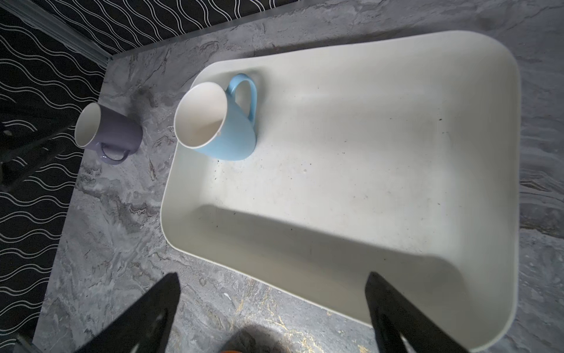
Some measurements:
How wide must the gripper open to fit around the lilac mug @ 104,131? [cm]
approx. 8.6 centimeters
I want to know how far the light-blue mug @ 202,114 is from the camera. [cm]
approx. 27.6 centimeters
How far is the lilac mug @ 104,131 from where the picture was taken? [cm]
approx. 38.0 centimeters
